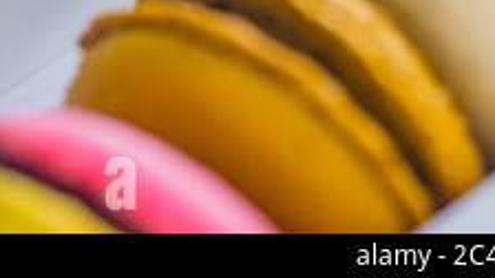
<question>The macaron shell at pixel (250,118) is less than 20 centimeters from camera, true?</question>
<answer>no</answer>
